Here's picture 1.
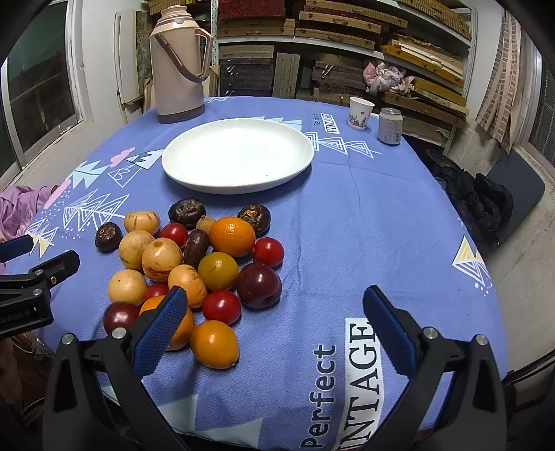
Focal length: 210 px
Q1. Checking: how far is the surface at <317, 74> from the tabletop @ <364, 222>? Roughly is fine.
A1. Approx. 1360mm.

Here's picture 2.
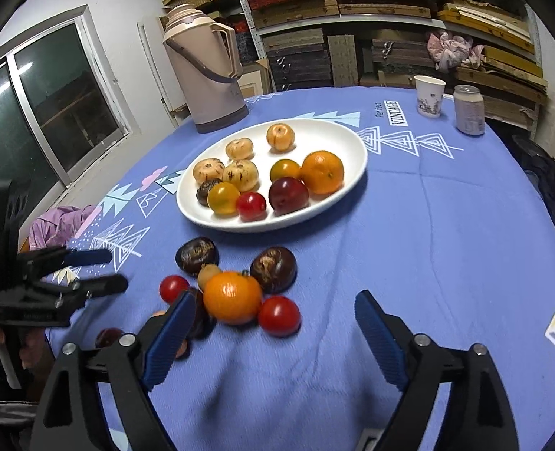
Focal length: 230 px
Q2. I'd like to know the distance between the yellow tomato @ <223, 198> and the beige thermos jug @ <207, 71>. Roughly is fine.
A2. Approx. 391mm.

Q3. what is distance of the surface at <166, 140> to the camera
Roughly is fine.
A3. Approx. 610mm.

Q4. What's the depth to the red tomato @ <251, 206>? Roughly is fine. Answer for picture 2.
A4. Approx. 233mm.

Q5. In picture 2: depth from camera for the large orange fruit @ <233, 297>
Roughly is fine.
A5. Approx. 153mm.

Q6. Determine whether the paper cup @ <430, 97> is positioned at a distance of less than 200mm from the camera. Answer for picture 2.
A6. No.

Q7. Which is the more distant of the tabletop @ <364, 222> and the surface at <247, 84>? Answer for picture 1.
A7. The surface at <247, 84>.

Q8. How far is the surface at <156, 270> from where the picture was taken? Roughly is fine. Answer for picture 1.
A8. Approx. 170mm.

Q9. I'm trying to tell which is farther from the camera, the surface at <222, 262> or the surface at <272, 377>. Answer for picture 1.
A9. The surface at <222, 262>.

